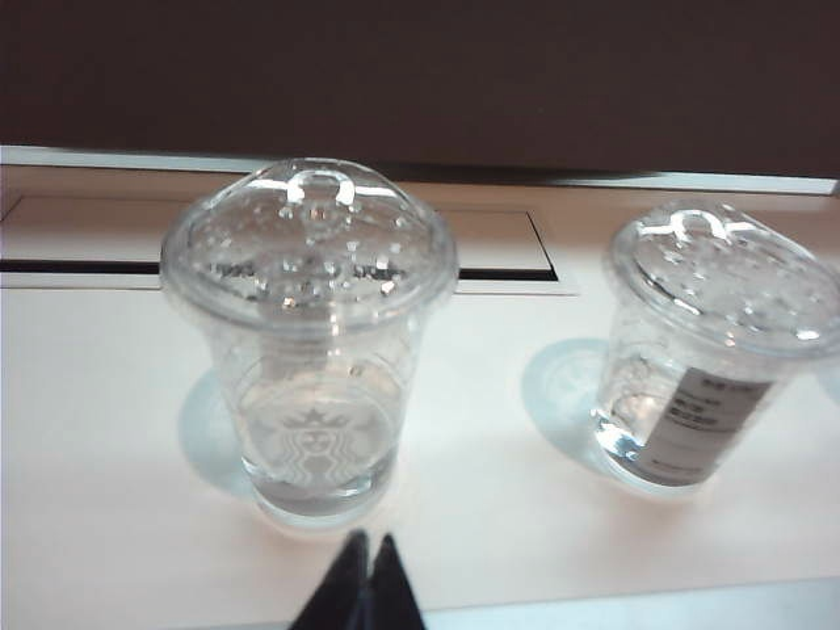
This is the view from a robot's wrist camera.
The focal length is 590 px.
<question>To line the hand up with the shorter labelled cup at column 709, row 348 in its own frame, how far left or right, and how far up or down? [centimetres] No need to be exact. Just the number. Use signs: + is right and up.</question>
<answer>+11, -4</answer>
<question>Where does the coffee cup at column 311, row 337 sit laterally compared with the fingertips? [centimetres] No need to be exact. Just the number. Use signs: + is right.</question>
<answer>-3</answer>
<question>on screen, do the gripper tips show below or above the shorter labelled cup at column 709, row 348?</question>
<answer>below</answer>
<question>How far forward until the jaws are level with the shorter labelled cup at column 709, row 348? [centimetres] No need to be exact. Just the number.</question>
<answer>12</answer>
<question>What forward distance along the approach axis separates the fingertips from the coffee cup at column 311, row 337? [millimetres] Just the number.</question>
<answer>85</answer>
